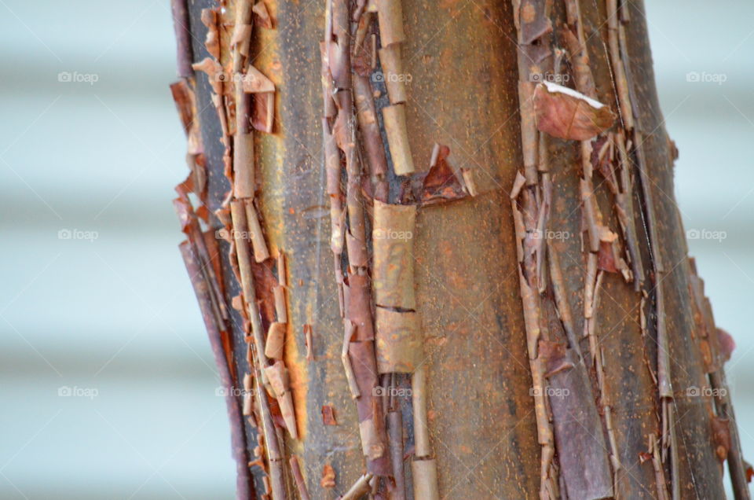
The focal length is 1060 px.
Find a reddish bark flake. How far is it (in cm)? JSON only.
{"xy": [569, 113], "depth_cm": 30.1}
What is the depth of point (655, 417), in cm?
32.1
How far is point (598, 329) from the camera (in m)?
0.314
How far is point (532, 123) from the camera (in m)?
0.309
